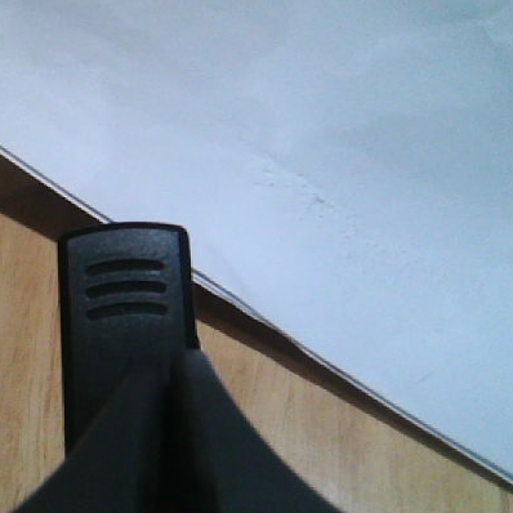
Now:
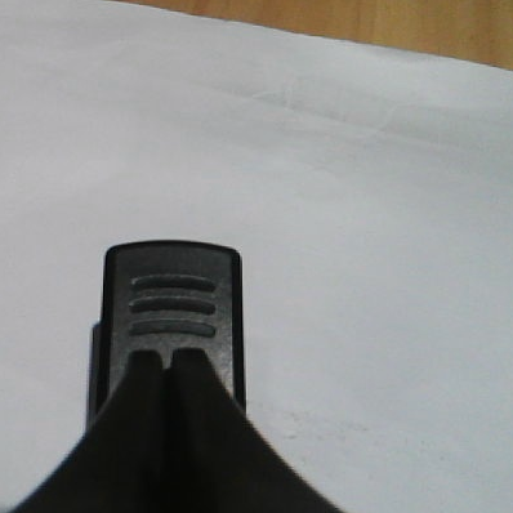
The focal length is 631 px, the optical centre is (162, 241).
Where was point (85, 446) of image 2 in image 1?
on the gripper
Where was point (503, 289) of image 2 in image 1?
[432, 248]
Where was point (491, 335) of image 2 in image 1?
[423, 288]
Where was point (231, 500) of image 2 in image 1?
on the gripper
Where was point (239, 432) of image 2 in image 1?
on the gripper
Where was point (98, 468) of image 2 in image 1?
on the gripper
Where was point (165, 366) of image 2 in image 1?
on the gripper
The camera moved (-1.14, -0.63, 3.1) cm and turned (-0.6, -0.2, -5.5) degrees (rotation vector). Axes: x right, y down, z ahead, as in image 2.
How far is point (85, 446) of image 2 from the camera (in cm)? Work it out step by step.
Same point in image 1: it moves with the camera, so can't triangulate
Estimated depth ≈ 8.3 cm
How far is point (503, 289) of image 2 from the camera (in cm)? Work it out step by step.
Same point in image 1: (432, 248)
Lens distortion: small
With the camera's turn undone = (432, 248) rotated by (0.6, 0.2, 5.5) degrees = (433, 267)
Shift in x = 433 − 503 = -70 px
Pixels from centre = 433 − 162 = 271 px
Depth = (focal length × move right − pixels from centre × move ahead) / shift = (631 × (-1.14) − 271 × 3.1) / (-70) = (-719.34 − 840.1) / (-70) = -1559.44 / (-70) = 22.3 cm
